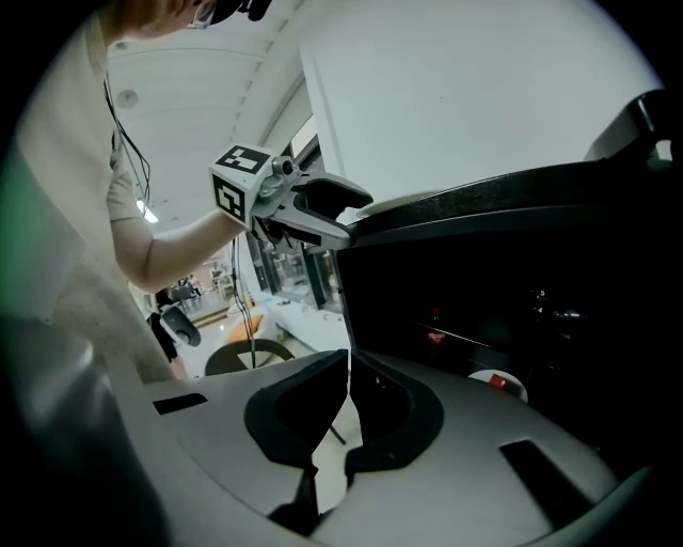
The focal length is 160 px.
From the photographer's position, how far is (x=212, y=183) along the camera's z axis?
14.3 cm

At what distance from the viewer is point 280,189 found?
172 mm

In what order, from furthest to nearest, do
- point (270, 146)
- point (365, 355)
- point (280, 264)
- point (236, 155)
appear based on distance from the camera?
point (280, 264)
point (270, 146)
point (236, 155)
point (365, 355)

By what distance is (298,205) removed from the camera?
0.578ft

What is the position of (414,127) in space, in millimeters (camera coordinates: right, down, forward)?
(209, -472, 399)

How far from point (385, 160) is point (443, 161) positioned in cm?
20.7

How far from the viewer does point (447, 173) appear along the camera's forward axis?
393mm

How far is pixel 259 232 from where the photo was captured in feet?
0.636

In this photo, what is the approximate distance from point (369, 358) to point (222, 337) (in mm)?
2243

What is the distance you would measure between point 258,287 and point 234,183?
3672mm

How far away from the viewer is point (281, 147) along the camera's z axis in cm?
127.2

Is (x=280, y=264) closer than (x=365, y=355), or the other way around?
(x=365, y=355)

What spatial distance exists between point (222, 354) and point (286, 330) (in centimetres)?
132.3

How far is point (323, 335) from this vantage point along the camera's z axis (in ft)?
3.963

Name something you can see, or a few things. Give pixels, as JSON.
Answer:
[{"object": "plate", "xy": [406, 199]}, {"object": "fridge", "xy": [481, 287]}]

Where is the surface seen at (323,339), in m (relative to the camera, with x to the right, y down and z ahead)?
(-0.210, 0.532, 1.231)

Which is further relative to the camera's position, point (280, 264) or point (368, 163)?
point (280, 264)

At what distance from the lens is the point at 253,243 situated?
9.820ft
